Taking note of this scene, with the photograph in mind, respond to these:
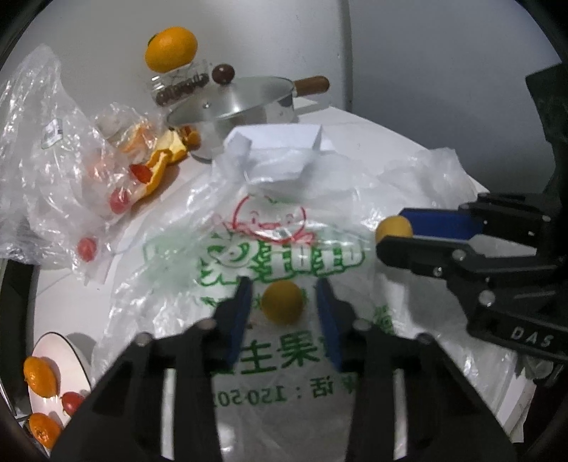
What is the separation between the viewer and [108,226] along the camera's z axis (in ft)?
0.604

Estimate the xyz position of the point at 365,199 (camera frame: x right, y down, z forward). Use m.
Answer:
(0.059, -0.021, 0.146)

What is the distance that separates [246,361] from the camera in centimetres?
11.5

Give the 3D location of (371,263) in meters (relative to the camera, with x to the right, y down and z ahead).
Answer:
(0.062, 0.024, 0.142)

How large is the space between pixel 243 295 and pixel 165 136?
0.298 metres

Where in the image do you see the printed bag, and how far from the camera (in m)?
(279, 256), 0.157 m

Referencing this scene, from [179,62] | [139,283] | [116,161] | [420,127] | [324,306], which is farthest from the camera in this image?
[420,127]

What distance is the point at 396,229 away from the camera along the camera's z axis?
0.115m

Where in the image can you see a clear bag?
[64,170]

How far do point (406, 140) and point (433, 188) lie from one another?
13.0 centimetres

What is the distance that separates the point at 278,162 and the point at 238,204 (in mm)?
38

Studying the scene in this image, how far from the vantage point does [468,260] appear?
6.6 cm

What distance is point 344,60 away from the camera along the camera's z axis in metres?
0.560

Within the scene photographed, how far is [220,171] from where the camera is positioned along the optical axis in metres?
0.121

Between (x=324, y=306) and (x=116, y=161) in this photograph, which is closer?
(x=324, y=306)

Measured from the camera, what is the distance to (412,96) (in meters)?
0.312

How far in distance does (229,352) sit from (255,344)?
59 mm

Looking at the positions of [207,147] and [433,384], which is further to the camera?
[207,147]

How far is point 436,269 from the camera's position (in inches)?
3.22

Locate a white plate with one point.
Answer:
(69, 350)
